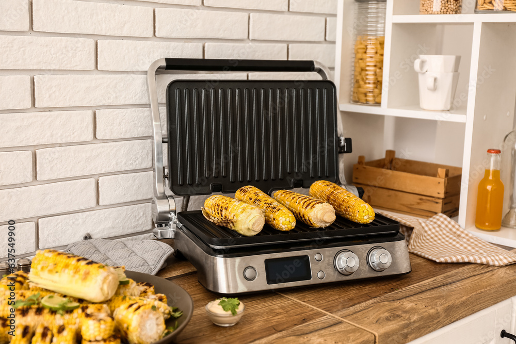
the wooden crate observed depth (m): 1.8
camera depth of the gray oven mitt (m): 1.5
depth to the glass bottle with orange drink (m): 1.6
sensor-to-grill lid distance (m): 1.6
the gray oven mitt near <125, 253> / the glass bottle with orange drink near <490, 194> distance (m): 0.7
depth reading for the spot at <283, 229> (m): 1.3
point-to-point distance the wooden crate near <408, 185>–the grill lid near <250, 135> (m): 0.4
